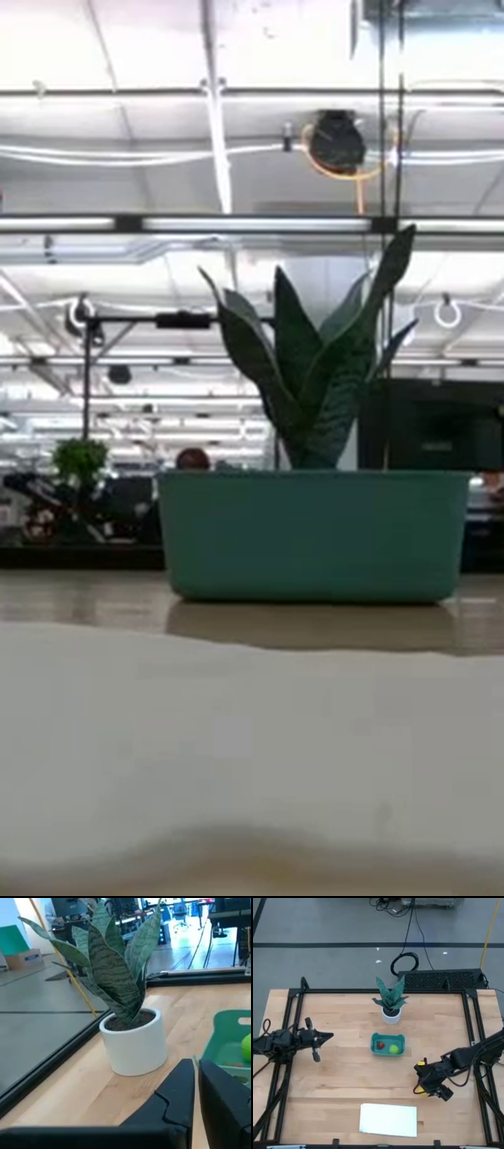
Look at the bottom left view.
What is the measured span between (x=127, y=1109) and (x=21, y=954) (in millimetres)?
6033

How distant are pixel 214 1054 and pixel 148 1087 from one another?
0.354 feet

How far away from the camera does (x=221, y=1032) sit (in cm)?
40.0

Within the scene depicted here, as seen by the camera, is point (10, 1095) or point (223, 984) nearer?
point (10, 1095)

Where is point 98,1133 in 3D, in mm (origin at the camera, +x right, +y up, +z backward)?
(-3, -14, -36)

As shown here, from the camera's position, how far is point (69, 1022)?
2.98 meters

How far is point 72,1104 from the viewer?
0.38 m

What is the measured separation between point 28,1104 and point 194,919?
4205mm

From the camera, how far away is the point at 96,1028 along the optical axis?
57.9 centimetres

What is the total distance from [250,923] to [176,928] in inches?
131.99

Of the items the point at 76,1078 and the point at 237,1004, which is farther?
the point at 237,1004

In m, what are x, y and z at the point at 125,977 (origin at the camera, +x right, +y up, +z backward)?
(0.001, 0.058, -0.345)

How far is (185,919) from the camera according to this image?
13.420ft

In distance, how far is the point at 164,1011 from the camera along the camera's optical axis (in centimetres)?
60.6

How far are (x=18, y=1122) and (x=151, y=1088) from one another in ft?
0.58

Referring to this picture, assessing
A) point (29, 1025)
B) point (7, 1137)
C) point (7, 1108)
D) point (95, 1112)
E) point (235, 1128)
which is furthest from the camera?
point (29, 1025)

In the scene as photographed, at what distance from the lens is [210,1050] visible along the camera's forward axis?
37.2 cm

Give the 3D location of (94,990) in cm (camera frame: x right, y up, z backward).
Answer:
(-3.9, 4.4, -37.3)

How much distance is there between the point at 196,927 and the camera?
406.2 centimetres

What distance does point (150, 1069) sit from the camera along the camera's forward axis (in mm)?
401

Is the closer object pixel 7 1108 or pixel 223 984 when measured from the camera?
pixel 7 1108

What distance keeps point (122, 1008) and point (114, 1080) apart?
0.11 meters

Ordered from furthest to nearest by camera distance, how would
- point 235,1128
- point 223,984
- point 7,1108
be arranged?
point 223,984
point 7,1108
point 235,1128
